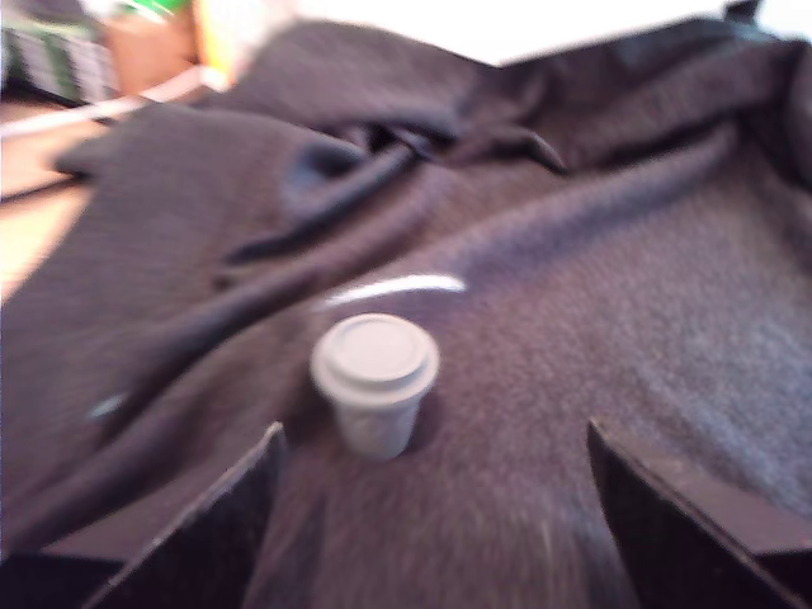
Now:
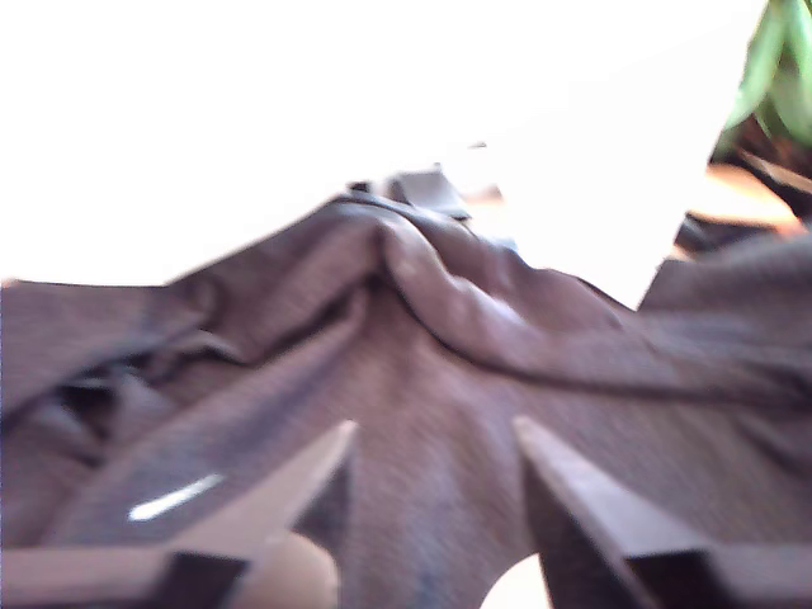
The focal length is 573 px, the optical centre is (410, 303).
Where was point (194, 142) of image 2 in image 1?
out of view
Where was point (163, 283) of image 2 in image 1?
[497, 63]
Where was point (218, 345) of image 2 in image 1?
[541, 142]
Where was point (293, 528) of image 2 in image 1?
on the gripper
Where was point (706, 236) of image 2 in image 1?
out of view
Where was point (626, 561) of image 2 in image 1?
on the gripper
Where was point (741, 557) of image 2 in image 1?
on the gripper
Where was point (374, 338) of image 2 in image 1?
[738, 185]
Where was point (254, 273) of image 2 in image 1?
[603, 74]
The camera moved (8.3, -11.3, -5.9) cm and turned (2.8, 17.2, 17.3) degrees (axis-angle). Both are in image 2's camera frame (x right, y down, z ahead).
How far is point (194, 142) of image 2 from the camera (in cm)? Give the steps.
In image 1: out of view, so can't triangulate
Depth by eye ≈ 35.7 cm
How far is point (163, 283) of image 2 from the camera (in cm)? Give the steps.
In image 1: (497, 63)
Lens distortion: small
Corrected for the turn = (497, 63) rotated by (-2.8, -17.2, -17.3) degrees = (255, 102)
Parallax in y = 102 − 283 = -181 px
Pixels from centre = 102 − 303 = -201 px
Depth = (focal length × move down − pixels from centre × move ahead) / parallax = (573 × (-11.3) − (-201) × (-5.9)) / (-181) = (-6474.9 − 1185.9) / (-181) = -7660.8 / (-181) = 42.3 cm
